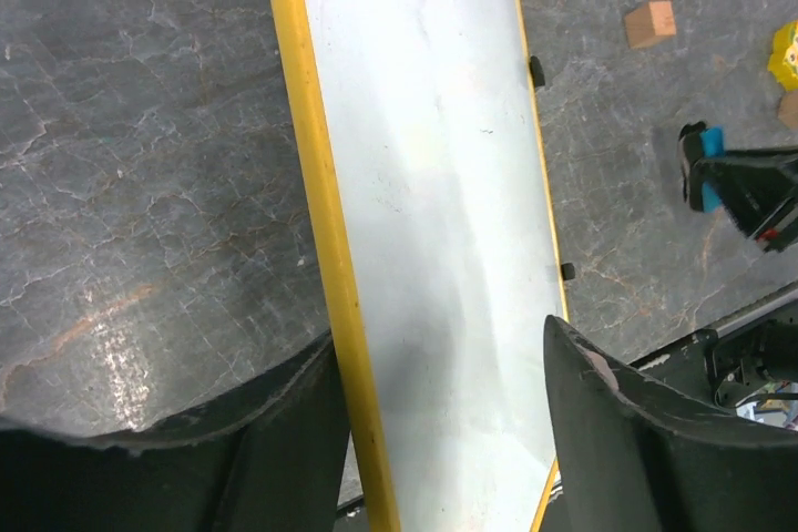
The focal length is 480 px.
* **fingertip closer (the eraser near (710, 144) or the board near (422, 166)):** the board
